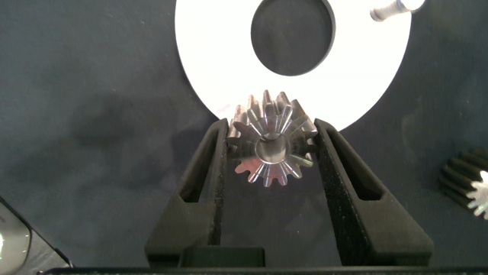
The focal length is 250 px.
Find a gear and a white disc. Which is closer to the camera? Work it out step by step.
Gear: pixel (271, 129), depth ≈ 11.0 cm
White disc: pixel (338, 91), depth ≈ 15.3 cm
Compare the depths: 11.0 < 15.3
Closer: gear
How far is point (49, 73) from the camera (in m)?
0.158
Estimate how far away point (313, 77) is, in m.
0.150
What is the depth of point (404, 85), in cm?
16.0
